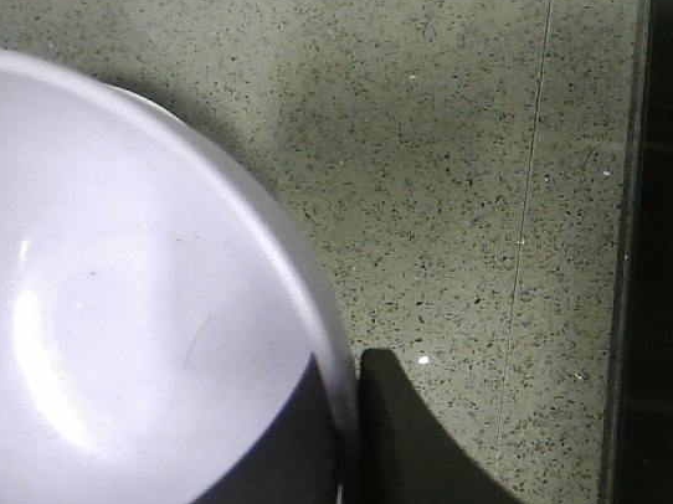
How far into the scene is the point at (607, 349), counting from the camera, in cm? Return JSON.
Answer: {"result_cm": 33}
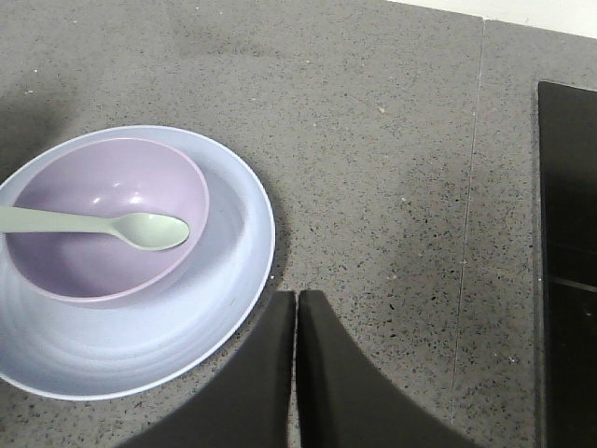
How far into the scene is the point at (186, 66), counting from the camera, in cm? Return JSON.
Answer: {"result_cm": 51}
